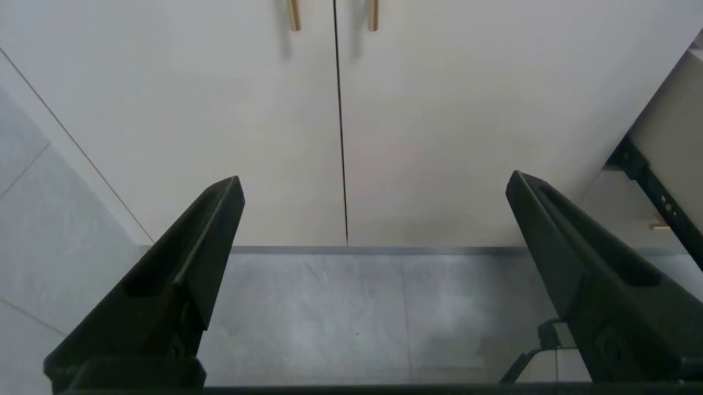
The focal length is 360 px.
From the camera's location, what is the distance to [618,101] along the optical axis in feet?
1.606

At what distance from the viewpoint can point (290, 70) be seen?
18.28 inches

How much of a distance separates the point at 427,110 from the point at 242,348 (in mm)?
635

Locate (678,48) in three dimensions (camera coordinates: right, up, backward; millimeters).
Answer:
(393, 187, -430)

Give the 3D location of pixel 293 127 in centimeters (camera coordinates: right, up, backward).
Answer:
(-8.7, 11.3, -53.9)

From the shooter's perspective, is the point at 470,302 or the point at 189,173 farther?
the point at 470,302

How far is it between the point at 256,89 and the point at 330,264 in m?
0.539

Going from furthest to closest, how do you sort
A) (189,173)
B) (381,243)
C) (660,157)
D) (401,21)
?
(381,243), (189,173), (660,157), (401,21)

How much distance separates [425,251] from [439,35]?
602mm

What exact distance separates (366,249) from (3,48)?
747 millimetres

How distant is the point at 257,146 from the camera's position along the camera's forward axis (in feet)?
1.875

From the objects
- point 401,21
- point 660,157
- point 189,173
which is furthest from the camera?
point 189,173

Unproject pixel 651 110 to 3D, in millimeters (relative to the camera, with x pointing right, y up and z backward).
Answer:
(432, 135, -513)

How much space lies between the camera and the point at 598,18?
403 millimetres

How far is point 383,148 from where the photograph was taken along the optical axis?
0.567 metres

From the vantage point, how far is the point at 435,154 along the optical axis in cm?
57.5

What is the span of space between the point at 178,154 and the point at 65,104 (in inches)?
6.44

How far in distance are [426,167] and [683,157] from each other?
340 millimetres

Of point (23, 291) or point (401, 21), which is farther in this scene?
point (23, 291)

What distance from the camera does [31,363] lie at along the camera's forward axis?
1.811 ft

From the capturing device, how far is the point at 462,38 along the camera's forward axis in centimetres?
42.5

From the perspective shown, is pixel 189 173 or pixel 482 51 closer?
pixel 482 51

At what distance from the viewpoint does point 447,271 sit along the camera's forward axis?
0.892 metres
